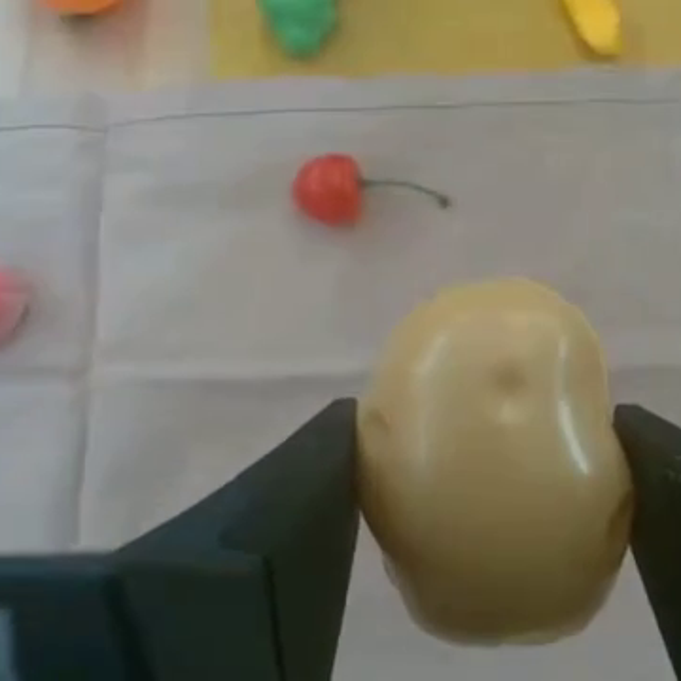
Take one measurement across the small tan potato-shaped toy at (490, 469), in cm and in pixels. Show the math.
Real span ≈ 5.5 cm
Edge pixels: (449, 291), (530, 641)
Span in the image = √((530 − 449)² + (641 − 291)²) = 359 px
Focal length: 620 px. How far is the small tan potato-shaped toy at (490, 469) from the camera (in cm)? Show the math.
Distance from the camera = focal length × real span ÷ span in the image = 620 × 5.5 ÷ 359 = 9.5 cm
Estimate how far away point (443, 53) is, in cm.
24.1
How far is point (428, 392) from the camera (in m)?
0.092
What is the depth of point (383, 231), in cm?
23.1
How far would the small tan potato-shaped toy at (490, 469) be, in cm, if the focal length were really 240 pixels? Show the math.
Distance from the camera = focal length × real span ÷ span in the image = 240 × 5.5 ÷ 359 = 3.7 cm
